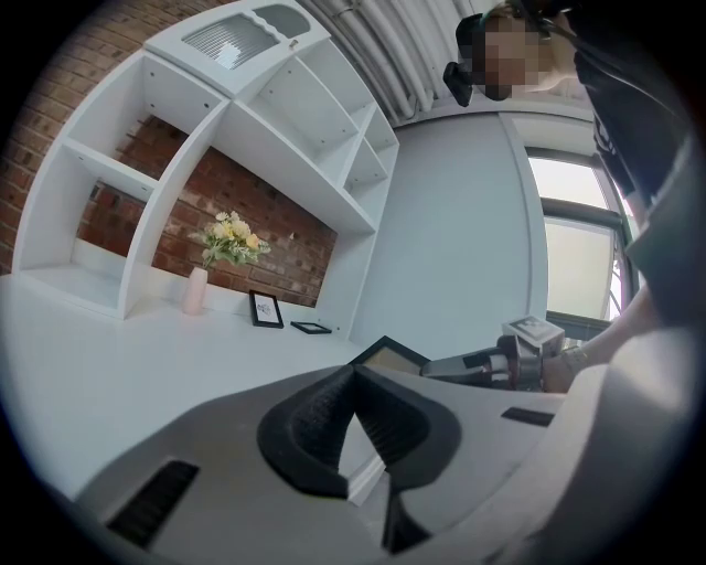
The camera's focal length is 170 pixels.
<question>What's the camera's distance to the surface at (371, 337)?
Options: 0.955 metres | 0.596 metres</question>
<answer>0.955 metres</answer>
<question>Which is farther away in this picture, the surface at (214, 166) or the surface at (405, 156)?
Options: the surface at (405, 156) | the surface at (214, 166)</question>
<answer>the surface at (405, 156)</answer>
<question>Which is the closer of the two, the surface at (482, 252) or the surface at (267, 354)?
Options: the surface at (482, 252) | the surface at (267, 354)</question>
<answer>the surface at (267, 354)</answer>
<question>Can you estimate how far the surface at (498, 213) is from the surface at (371, 337)?
Options: 0.257 metres | 0.511 metres | 1.015 metres | 2.017 metres</question>
<answer>1.015 metres</answer>
<question>Judging from the image, how far is the surface at (405, 156) from the surface at (214, 166)?
Options: 2.167 metres | 1.361 metres | 3.451 metres</question>
<answer>1.361 metres</answer>
<question>The surface at (312, 307) is how far from the camera?
Options: 0.560 metres | 0.920 metres</question>
<answer>0.920 metres</answer>
<question>Please tell me the depth of the surface at (498, 213) as seen from the camera.
Options: 0.416 metres | 0.703 metres</question>
<answer>0.703 metres</answer>
